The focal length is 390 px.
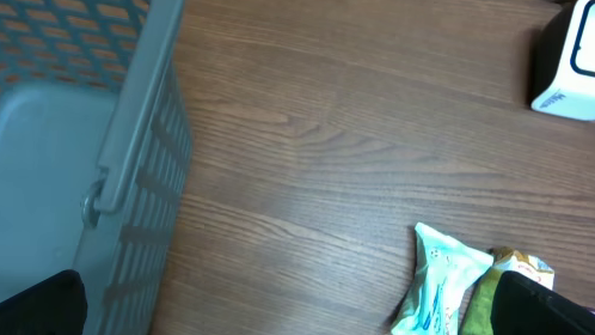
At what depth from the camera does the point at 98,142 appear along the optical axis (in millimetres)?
426

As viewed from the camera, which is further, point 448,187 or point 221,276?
point 448,187

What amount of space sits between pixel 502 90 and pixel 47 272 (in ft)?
1.865

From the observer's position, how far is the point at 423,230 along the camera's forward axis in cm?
44.1

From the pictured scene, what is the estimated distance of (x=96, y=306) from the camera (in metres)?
0.173

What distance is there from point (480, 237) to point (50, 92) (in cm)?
52.3

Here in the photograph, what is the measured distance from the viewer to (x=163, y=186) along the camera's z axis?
328mm

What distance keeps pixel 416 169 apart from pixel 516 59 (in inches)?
8.09

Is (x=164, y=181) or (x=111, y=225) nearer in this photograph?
(x=111, y=225)

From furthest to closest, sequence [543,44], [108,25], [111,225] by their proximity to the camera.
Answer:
[543,44], [108,25], [111,225]

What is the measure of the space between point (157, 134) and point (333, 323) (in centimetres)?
27.9

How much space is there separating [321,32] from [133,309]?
38.3cm

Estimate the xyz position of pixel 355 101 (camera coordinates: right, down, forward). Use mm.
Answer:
(71, -82, 482)

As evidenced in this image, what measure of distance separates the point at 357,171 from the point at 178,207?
0.209 metres

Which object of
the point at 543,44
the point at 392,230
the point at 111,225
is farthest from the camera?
the point at 543,44

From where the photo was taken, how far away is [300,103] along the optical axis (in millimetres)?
477

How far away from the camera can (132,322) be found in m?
0.314

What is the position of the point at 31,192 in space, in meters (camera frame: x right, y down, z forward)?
(-0.290, 0.027, 0.410)

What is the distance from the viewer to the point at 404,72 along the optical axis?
1.621 feet

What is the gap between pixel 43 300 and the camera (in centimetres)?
7.9

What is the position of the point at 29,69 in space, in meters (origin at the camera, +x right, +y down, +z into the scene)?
(-0.293, -0.106, 0.406)

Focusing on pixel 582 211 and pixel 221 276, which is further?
pixel 582 211

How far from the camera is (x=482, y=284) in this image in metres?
0.425
